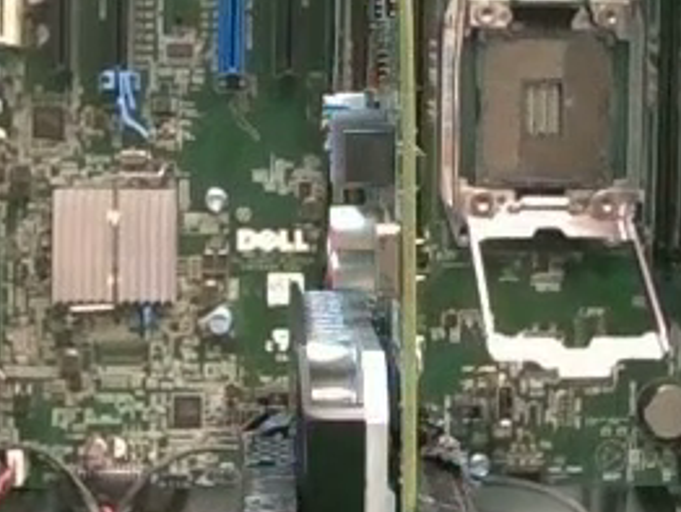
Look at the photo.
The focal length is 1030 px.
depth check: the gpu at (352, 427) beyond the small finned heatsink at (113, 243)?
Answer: no
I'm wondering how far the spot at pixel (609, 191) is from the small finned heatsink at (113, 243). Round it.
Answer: Straight line: 18 cm.
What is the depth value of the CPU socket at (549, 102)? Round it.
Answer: Approximately 38 cm.
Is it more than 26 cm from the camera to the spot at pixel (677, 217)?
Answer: yes
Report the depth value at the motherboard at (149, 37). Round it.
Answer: Close to 37 cm.
